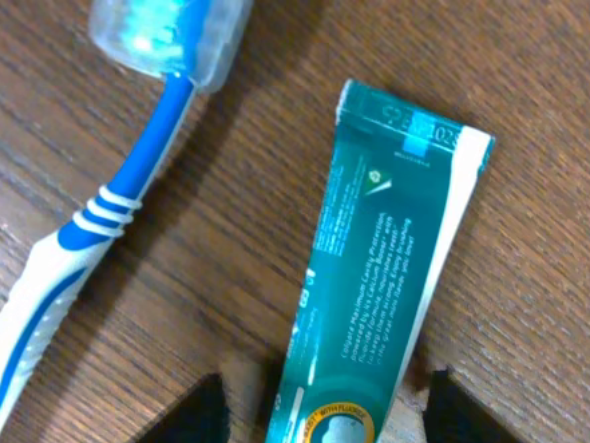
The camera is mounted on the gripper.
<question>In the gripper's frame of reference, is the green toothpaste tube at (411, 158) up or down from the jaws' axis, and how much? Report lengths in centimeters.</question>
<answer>up 4.8 centimeters</answer>
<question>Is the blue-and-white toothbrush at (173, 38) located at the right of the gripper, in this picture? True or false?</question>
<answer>false</answer>
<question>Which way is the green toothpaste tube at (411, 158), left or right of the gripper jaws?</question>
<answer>right</answer>
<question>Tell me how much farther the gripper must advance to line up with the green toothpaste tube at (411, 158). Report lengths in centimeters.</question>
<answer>1.7 centimeters</answer>
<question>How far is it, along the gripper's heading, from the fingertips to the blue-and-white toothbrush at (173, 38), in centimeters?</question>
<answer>1.4 centimeters</answer>
